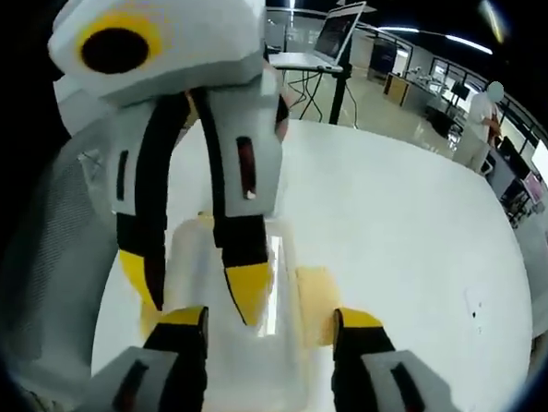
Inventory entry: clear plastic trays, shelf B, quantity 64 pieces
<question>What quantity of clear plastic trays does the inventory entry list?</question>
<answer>64 pieces</answer>
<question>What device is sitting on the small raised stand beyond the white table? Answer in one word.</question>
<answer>Laptop</answer>
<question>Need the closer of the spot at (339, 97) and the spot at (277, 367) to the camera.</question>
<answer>Looks like the spot at (277, 367).</answer>
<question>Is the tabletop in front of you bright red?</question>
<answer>No, the tabletop is white.</answer>
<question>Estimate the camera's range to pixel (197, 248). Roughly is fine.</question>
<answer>Approximately 0.23 metres.</answer>
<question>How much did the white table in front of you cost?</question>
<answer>I can't tell the table's price from a photo.</answer>
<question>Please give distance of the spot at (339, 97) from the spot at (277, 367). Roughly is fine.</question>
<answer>Just about 0.82 metres.</answer>
